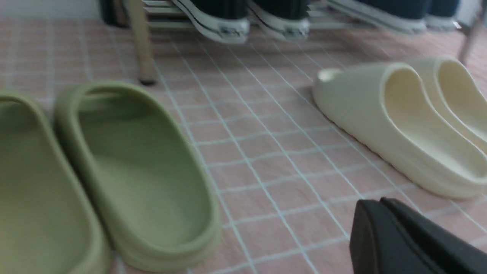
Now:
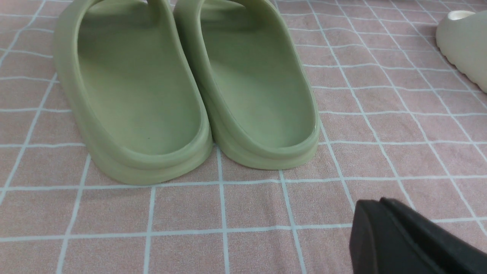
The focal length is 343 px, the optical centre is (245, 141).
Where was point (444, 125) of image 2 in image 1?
[333, 182]
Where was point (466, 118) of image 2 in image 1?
[351, 171]
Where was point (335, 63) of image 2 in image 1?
[228, 136]
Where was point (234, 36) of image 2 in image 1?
[123, 126]
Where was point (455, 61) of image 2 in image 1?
[333, 118]
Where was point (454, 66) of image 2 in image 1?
[333, 122]
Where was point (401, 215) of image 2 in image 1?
on the gripper
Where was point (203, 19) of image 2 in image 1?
[86, 113]
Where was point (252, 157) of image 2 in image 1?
[153, 263]
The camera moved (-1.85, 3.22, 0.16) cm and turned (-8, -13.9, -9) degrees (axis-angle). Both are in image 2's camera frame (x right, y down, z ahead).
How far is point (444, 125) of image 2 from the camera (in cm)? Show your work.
Match in image 1: (333, 182)
Lens distortion: small
With the camera's turn undone = (333, 182) rotated by (8, 13.9, 9) degrees = (423, 157)
Parallax in y = 157 − 125 = 32 px
Pixels from centre = 157 − 141 = 16 px
Depth = (focal length × move down − pixels from centre × move ahead) / parallax = (343 × 3.22 − 16 × 0.16) / 32 = (1104.46 − 2.56) / 32 = 1101.9 / 32 = 34.4 cm
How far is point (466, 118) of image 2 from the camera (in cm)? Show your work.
Match in image 1: (351, 171)
Lens distortion: small
With the camera's turn undone = (351, 171) rotated by (8, 13.9, 9) degrees = (447, 149)
Parallax in y = 149 − 118 = 31 px
Pixels from centre = 149 − 141 = 8 px
Depth = (focal length × move down − pixels from centre × move ahead) / parallax = (343 × 3.22 − 8 × 0.16) / 31 = (1104.46 − 1.28) / 31 = 1103.18 / 31 = 35.6 cm
